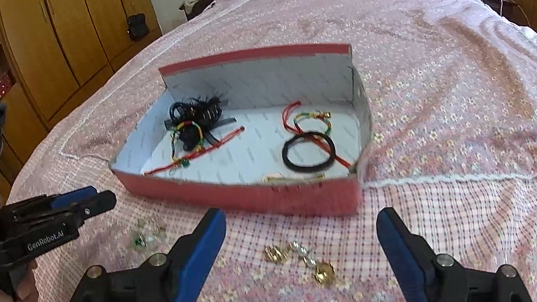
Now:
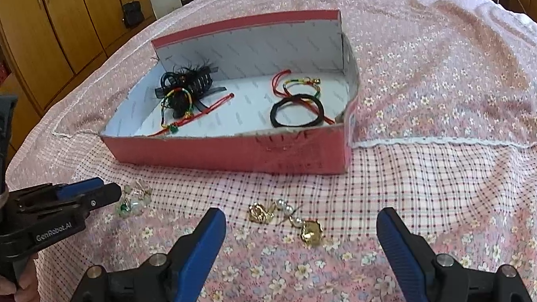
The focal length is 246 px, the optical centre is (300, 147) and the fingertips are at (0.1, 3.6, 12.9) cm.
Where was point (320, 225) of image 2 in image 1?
[333, 267]
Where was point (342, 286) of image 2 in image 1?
out of view
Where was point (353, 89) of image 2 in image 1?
[364, 130]
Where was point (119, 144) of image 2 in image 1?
[132, 180]
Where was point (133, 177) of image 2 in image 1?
[146, 210]
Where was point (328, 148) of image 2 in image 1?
[342, 195]
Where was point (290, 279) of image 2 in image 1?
out of view
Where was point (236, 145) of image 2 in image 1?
[251, 191]
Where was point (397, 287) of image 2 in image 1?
out of view
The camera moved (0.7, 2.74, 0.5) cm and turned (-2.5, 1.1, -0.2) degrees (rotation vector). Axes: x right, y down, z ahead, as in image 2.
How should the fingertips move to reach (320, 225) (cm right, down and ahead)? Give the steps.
Match in image 1: (333, 267)
Lens distortion: too large to triangulate
Depth by eye ≈ 16.7 cm
Right of the camera ≈ 1.5 cm
Down from the camera ≈ 5.6 cm
Offset = (right, down, depth) - fingertips = (1.5, 5.6, 16.7) - (0.1, 3.6, 12.9) = (1.4, 2.0, 3.8) cm
Between the fingers? no
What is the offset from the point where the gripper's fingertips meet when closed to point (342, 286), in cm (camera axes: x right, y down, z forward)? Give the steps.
Match in image 1: out of view, so can't triangulate
Depth by eye ≈ 12.7 cm
Right of the camera ≈ 2.5 cm
Down from the camera ≈ 8.3 cm
Offset = (right, down, depth) - fingertips = (2.5, 8.3, 12.7) - (0.1, 3.6, 12.9) = (2.4, 4.7, -0.2) cm
Between the fingers? no
